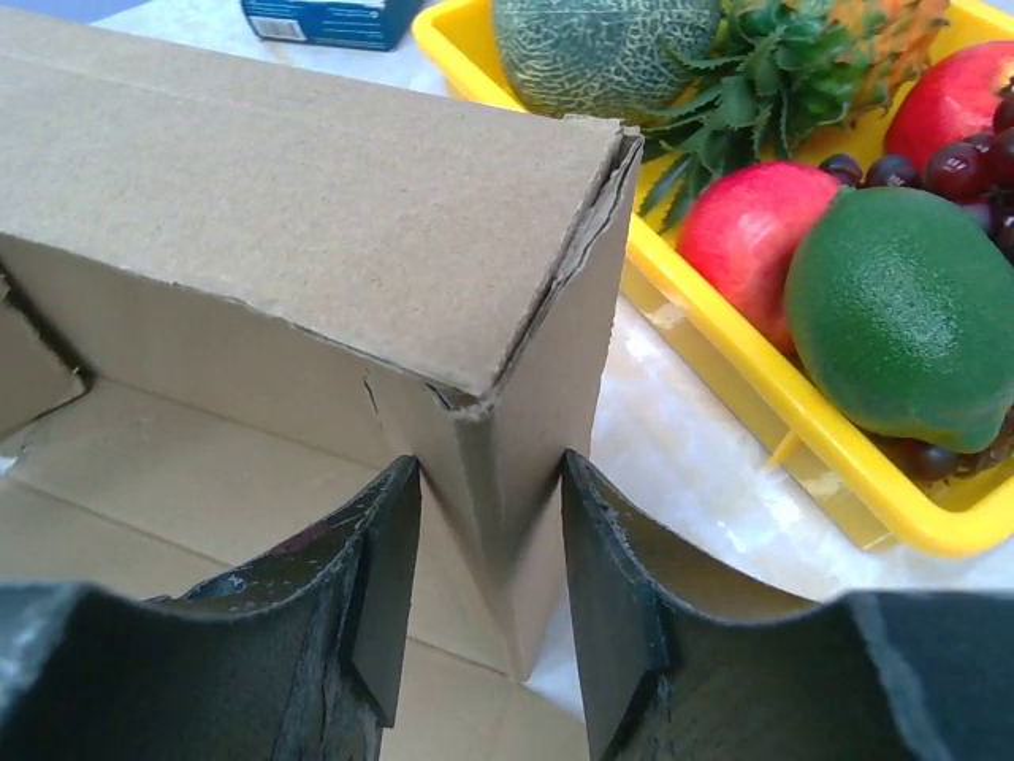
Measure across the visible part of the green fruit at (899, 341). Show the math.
True size ~ 7.8 cm
Edges: (899, 187), (899, 436)
Size in pixels = 436 - 187 = 249 px
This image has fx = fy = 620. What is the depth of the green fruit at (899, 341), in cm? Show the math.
Depth = focal length * true size / size in pixels = 620 * 7.8 / 249 = 19.4 cm
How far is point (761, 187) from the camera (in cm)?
24.0
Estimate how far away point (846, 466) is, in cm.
20.0
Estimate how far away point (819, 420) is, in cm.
20.6
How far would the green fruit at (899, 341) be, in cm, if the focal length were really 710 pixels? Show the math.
Depth = focal length * true size / size in pixels = 710 * 7.8 / 249 = 22.2 cm
